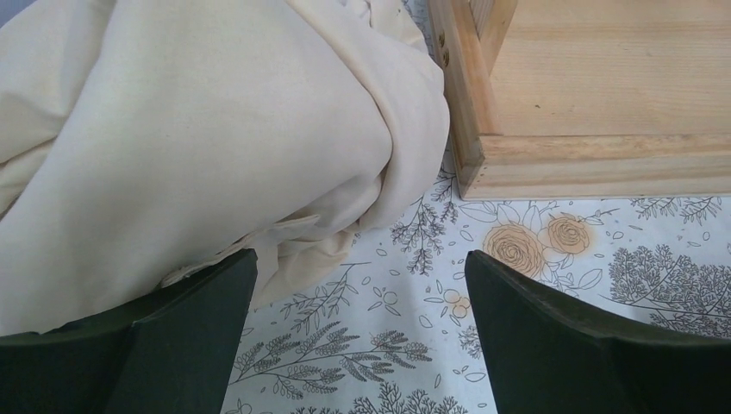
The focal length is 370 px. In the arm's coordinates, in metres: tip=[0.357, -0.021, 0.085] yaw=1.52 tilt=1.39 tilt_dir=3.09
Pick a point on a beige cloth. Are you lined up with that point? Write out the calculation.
Beige cloth: pixel (224, 125)
Spot straight below the gripper: (360, 308)
Gap right in the image ~ -0.036 m
Gap up in the image ~ 0.008 m
Image right, in the arm's axes = (cos(yaw), sin(yaw)) = (cos(1.52), sin(1.52)) = (0.051, 0.999)
Image up, in the arm's axes = (-sin(yaw), cos(yaw)) = (-0.999, 0.051)
Move = gap right * image right + gap up * image up = -0.036 * (0.051, 0.999) + 0.008 * (-0.999, 0.051) = (-0.010, -0.036) m
Target = tip + move = (0.357, -0.021) + (-0.010, -0.036) = (0.347, -0.057) m
Distance to move = sqrt((-0.010)**2 + (-0.036)**2) = 0.037 m
Lined up (within 0.02 m)? 0.037 >= 0.02, so no
